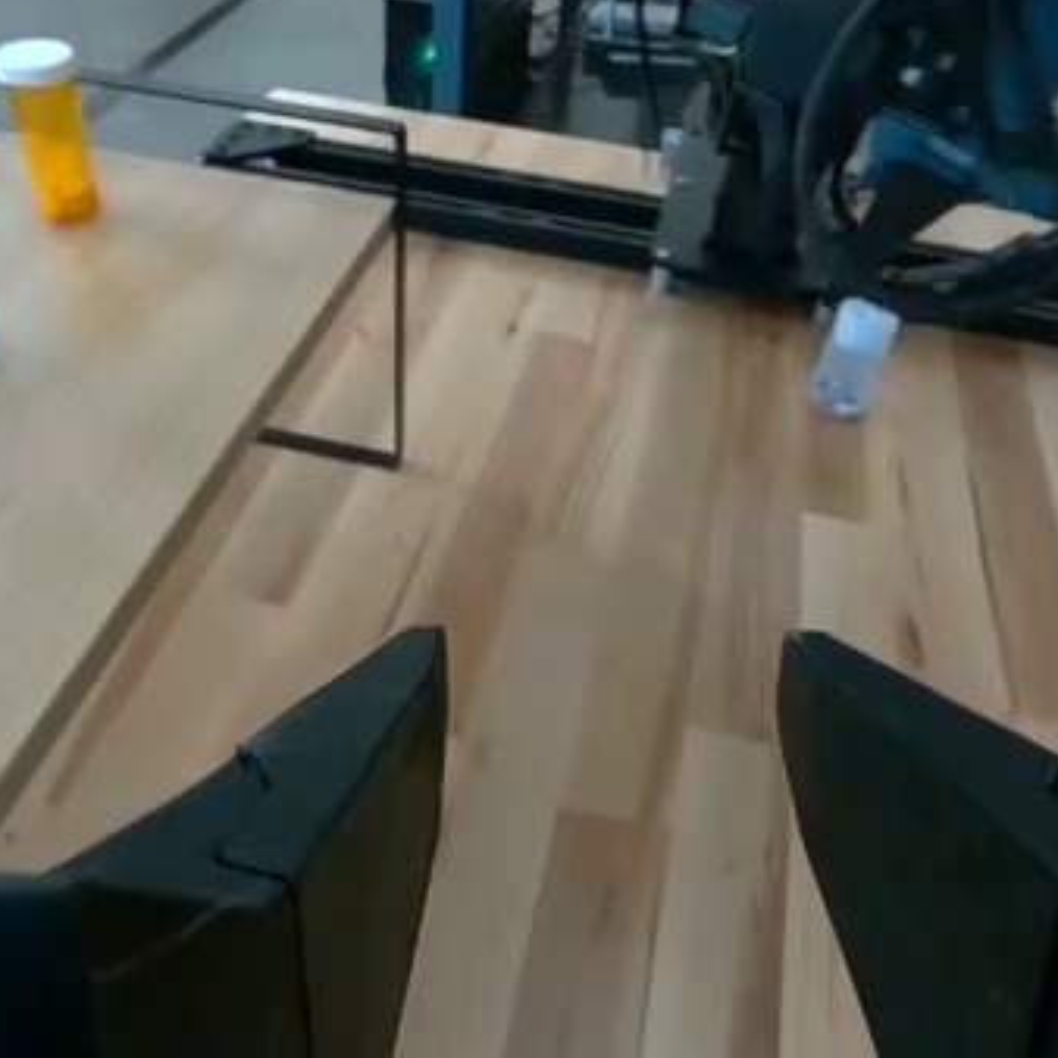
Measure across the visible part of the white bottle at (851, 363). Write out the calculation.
Real size ~ 6.5 cm
Edges: (833, 415), (872, 306)
Size in the image = sqrt((872 - 833)**2 + (415 - 306)**2) = 116 px
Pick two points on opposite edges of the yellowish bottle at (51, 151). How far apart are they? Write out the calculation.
Real size ~ 6.2 cm
Edges: (29, 41), (65, 219)
Size in the image = sqrt((65 - 29)**2 + (219 - 41)**2) = 182 px
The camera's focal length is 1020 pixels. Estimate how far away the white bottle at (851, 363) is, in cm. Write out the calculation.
Distance from the camera = focal length * real size / size in the image = 1020 * 6.5 / 116 = 57.2 cm
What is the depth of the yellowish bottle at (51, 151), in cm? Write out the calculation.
Distance from the camera = focal length * real size / size in the image = 1020 * 6.2 / 182 = 34.7 cm
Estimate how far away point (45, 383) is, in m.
0.320
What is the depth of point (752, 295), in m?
0.660
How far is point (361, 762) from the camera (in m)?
0.073
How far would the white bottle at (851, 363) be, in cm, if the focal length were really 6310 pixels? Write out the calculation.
Distance from the camera = focal length * real size / size in the image = 6310 * 6.5 / 116 = 353.6 cm
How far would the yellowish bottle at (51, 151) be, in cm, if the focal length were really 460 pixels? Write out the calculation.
Distance from the camera = focal length * real size / size in the image = 460 * 6.2 / 182 = 15.7 cm
